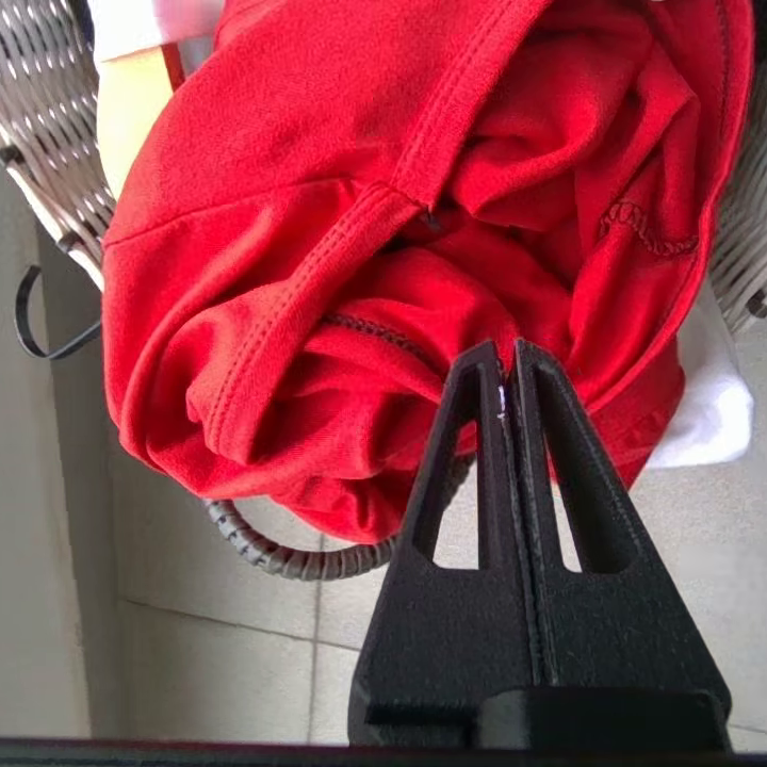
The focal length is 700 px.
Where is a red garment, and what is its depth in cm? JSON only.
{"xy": [314, 276], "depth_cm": 19.4}
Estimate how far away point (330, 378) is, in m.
0.20
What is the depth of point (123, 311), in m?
0.21
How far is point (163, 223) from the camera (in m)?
0.21
